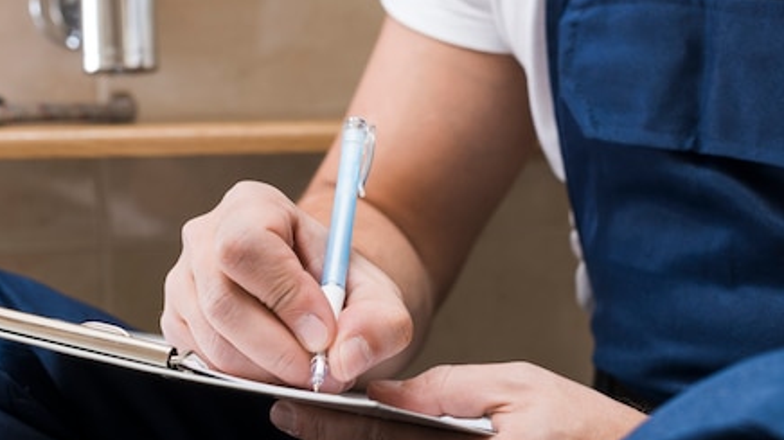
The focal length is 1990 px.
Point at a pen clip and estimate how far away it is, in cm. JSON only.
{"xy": [365, 157], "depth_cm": 93.1}
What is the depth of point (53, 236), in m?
1.608
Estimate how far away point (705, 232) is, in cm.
106.1
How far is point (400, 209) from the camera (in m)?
1.168
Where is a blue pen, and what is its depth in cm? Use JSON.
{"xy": [342, 221], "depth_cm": 90.5}
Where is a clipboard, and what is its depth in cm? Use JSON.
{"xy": [128, 352], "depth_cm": 82.3}
